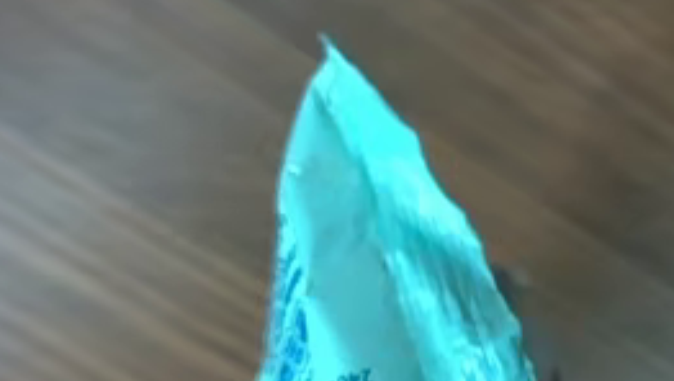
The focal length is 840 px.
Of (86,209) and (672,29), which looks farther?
(86,209)

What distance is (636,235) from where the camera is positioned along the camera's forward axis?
147 mm

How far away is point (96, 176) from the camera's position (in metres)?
0.178

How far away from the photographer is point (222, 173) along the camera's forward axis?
6.66 inches

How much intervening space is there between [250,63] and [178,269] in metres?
0.048

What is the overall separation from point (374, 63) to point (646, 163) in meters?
0.052

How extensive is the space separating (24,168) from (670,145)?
0.423 ft

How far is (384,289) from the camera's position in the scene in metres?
0.083

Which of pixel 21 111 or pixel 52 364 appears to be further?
pixel 52 364

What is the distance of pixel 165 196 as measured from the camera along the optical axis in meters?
0.175

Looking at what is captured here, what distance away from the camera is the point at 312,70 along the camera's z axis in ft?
0.511

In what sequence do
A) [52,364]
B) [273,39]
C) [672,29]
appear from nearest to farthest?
1. [672,29]
2. [273,39]
3. [52,364]

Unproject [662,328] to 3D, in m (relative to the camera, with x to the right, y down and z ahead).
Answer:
(0.062, 0.026, 0.152)

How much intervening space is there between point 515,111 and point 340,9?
3.6 centimetres

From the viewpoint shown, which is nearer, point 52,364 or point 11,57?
point 11,57

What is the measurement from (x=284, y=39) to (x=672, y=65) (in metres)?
0.069

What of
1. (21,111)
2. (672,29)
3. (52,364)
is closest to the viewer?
(672,29)

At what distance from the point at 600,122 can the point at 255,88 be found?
64mm

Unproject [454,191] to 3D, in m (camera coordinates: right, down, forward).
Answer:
(0.022, 0.000, 0.155)

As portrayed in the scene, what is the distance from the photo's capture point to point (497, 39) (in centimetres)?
14.4

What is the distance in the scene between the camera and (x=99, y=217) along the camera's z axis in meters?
0.181

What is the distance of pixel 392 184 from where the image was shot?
0.290ft

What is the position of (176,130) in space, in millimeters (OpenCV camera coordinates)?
(-30, -11, 169)
